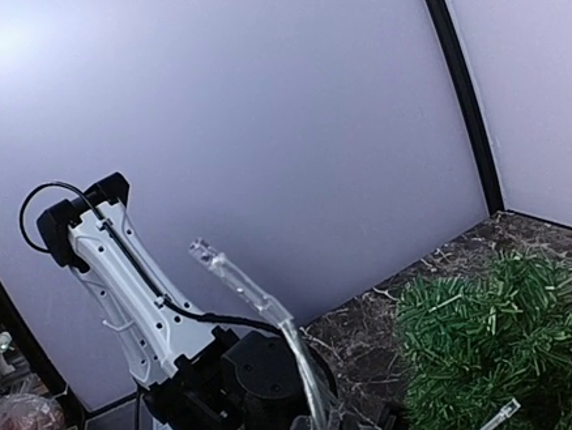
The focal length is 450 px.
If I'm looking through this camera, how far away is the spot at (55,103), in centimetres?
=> roughly 68.4 cm
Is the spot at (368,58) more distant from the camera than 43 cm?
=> yep
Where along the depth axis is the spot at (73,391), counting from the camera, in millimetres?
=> roughly 783 mm
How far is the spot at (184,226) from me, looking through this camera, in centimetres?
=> roughly 79.2 cm
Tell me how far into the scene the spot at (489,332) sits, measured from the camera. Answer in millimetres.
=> roughly 236 mm
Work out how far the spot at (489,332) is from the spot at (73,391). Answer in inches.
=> roughly 32.3 in
